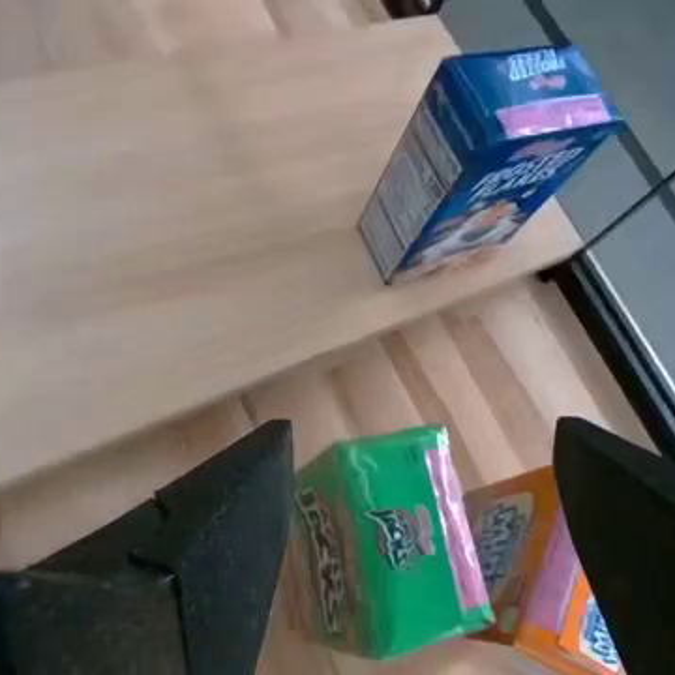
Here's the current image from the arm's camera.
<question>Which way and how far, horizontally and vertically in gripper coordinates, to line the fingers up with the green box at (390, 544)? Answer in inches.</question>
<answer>Aligning the claw with the green box at (390, 544) in the tool frame takes 0.2 in to the left and 3.0 in down.</answer>
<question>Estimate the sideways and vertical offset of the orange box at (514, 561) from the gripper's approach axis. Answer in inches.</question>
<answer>The gripper should go 1.7 in to the right and 4.1 in down.</answer>
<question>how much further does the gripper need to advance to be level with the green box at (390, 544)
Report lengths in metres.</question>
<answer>0.068 m.</answer>
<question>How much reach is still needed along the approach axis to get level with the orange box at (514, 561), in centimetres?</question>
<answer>The orange box at (514, 561) is 9.2 cm ahead.</answer>
